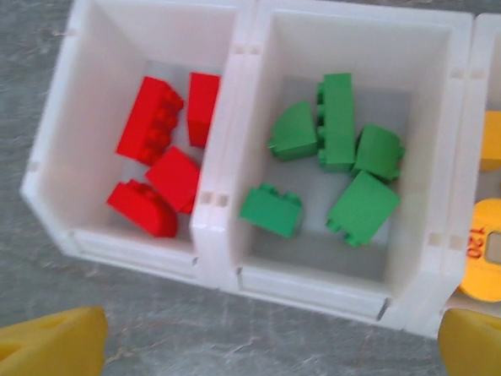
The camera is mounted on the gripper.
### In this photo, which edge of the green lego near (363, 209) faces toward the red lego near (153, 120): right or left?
Left

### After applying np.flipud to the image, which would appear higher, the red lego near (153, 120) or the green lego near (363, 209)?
The green lego

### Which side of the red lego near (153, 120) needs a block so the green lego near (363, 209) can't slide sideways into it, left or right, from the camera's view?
Right

